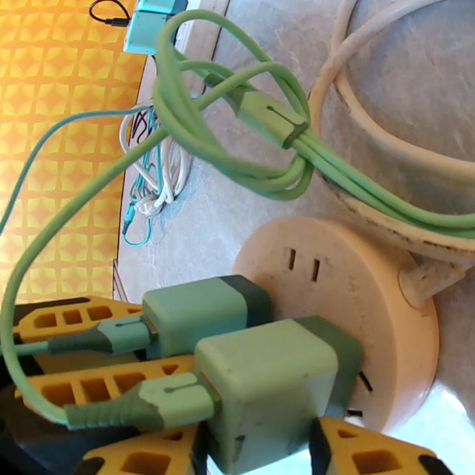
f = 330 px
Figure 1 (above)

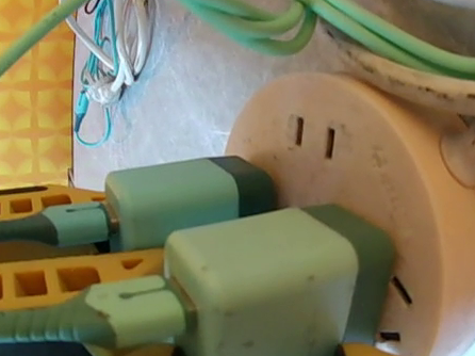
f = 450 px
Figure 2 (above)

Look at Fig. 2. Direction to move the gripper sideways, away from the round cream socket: left.
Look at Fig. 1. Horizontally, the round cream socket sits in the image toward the right.
